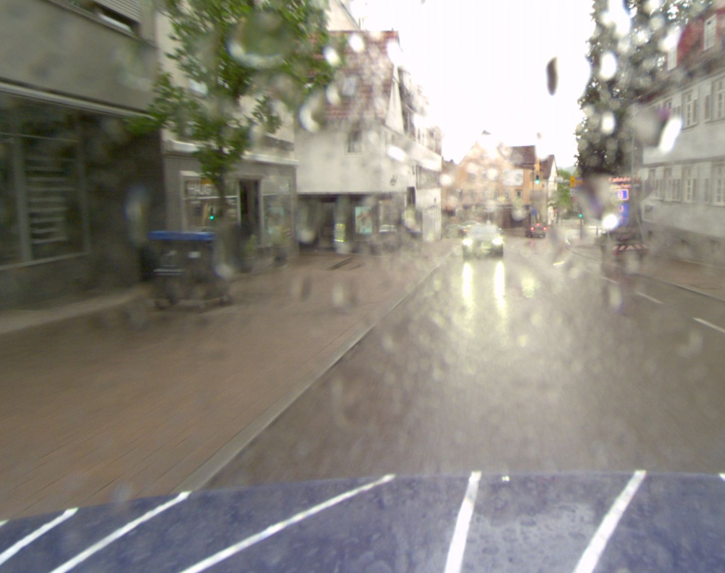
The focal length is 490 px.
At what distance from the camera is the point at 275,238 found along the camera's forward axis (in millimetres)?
15795

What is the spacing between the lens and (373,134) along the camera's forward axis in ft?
66.1

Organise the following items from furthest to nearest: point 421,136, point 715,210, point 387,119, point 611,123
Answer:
point 421,136 > point 611,123 > point 387,119 > point 715,210

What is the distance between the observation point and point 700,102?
14.5 metres

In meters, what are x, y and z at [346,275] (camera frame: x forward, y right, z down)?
(14.47, -0.31, -0.32)

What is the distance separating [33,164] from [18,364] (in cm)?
464

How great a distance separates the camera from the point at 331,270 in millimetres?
15743

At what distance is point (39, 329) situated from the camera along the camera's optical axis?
8644mm

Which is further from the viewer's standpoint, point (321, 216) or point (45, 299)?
point (321, 216)

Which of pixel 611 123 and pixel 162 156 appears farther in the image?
pixel 611 123

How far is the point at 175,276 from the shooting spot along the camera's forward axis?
338 inches

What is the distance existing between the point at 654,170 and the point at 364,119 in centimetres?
1340

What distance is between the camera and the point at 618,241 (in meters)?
17.4

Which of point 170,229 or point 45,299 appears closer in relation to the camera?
point 45,299

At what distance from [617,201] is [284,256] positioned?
13.2 m

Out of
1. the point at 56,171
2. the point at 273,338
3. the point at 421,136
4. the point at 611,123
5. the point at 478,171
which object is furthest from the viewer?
the point at 478,171

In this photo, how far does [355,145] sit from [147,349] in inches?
605

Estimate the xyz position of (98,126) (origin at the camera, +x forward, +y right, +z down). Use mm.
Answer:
(10570, -4897, -3152)

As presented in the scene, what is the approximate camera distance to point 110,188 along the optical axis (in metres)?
10.8

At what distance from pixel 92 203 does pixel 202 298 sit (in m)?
3.41

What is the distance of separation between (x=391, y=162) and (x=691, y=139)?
496 inches

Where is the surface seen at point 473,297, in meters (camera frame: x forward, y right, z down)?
(10.50, 2.48, 0.26)

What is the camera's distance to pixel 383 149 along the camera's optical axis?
2035 cm
